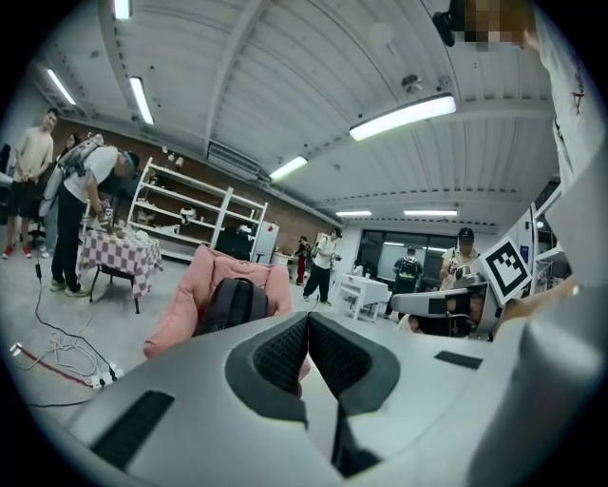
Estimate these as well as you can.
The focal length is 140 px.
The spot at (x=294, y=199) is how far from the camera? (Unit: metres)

4.565 m

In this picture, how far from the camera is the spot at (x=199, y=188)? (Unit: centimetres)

299.2 cm

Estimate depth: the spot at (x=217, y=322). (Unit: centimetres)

50.8 cm

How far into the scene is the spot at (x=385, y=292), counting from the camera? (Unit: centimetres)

245.3 cm

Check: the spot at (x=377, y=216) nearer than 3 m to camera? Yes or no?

no

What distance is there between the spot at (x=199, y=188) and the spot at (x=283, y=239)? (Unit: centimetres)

293.7 cm

